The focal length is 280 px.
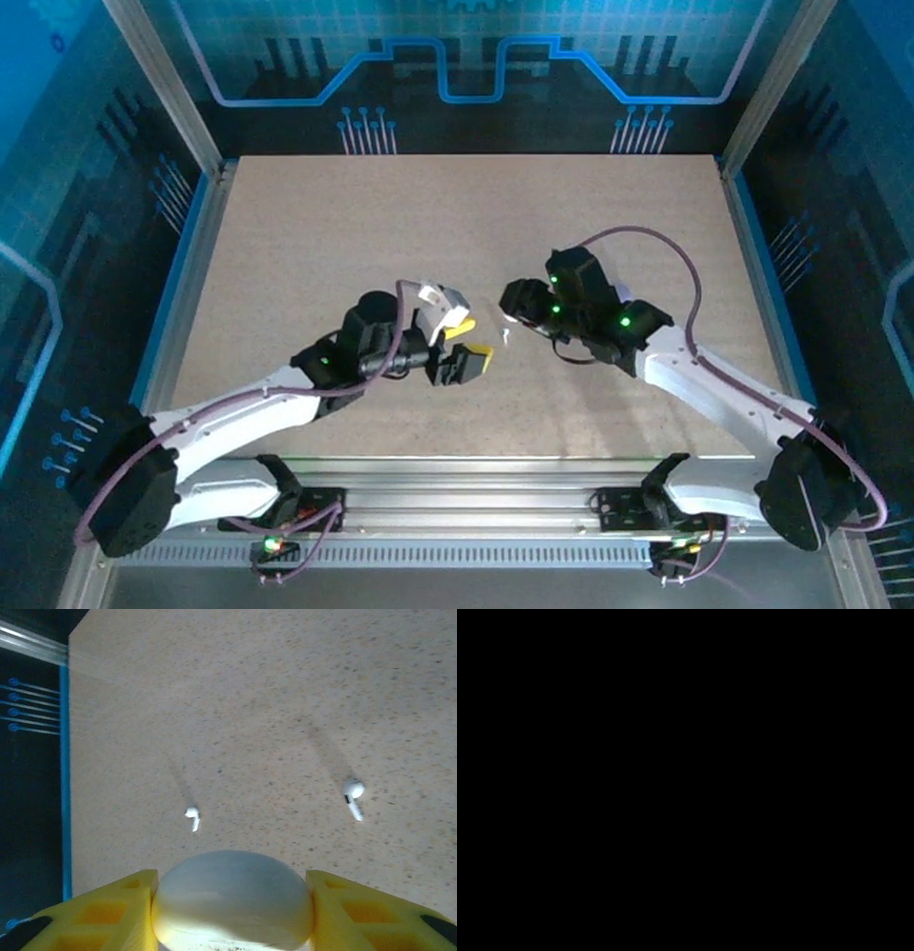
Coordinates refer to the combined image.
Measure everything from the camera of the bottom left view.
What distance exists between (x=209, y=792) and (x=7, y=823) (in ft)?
1.747

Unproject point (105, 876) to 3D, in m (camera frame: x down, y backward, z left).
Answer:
(0.170, -0.504, 0.225)

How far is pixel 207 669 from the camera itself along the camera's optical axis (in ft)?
1.151

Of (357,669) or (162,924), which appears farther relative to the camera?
(357,669)

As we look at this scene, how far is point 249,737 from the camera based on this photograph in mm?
303

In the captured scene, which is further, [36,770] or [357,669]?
[36,770]

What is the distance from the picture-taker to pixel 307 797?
0.845 feet

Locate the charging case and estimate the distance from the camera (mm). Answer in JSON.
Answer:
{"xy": [232, 897], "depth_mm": 74}

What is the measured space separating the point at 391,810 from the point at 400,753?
0.044 m

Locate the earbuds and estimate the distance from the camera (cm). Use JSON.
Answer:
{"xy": [351, 795], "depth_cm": 22.0}

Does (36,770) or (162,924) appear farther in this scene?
(36,770)

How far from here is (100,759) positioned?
1.753 feet

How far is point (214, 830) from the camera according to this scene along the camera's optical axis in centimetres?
33.2

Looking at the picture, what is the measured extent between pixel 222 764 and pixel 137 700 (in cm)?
22.5

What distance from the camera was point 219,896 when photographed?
0.243ft

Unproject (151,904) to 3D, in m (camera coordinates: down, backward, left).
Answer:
(0.034, -0.078, 0.022)

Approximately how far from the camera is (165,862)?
389 millimetres

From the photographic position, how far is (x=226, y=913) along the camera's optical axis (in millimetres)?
73

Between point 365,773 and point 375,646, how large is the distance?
103 millimetres
